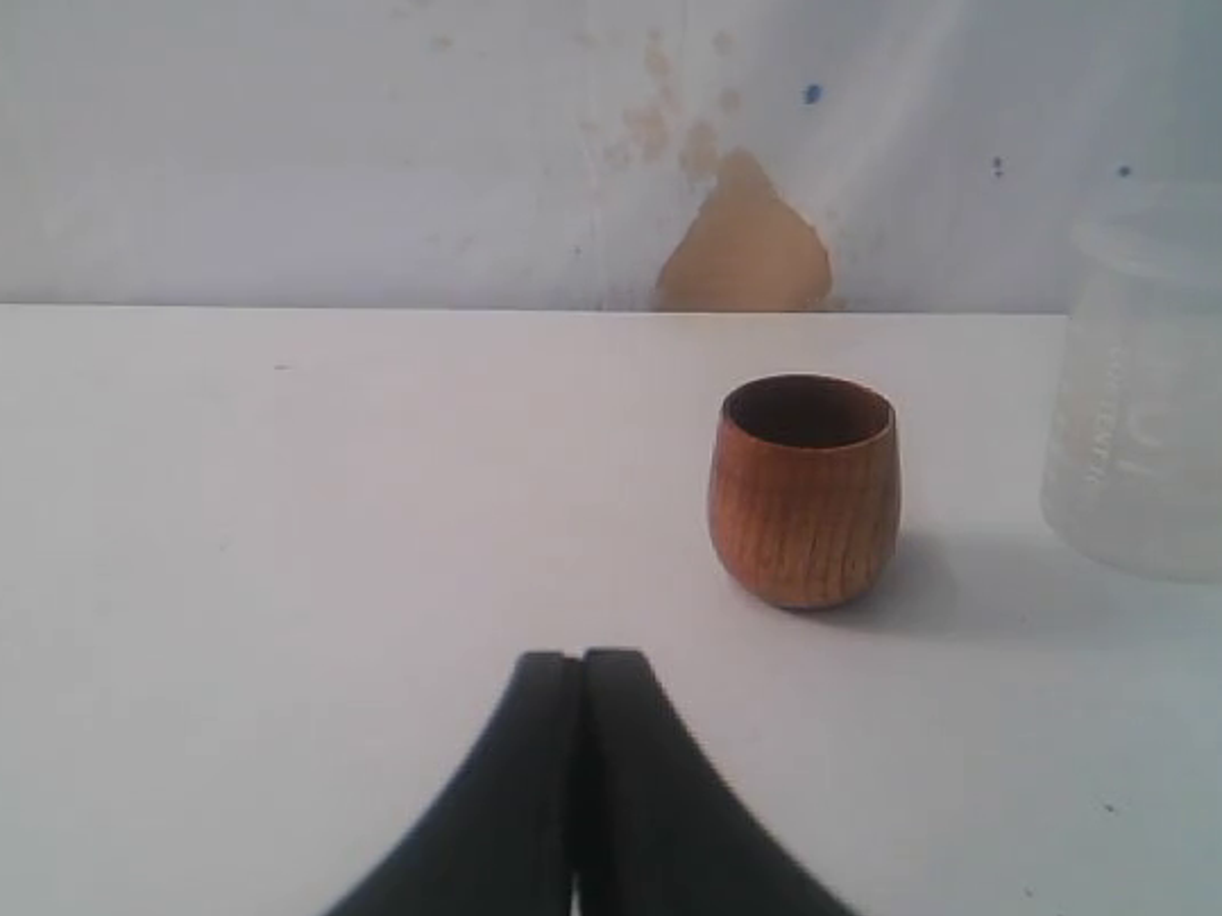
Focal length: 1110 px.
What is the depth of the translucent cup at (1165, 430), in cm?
46.0
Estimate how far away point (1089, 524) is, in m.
0.481
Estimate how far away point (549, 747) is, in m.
0.093
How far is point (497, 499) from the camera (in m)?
0.534
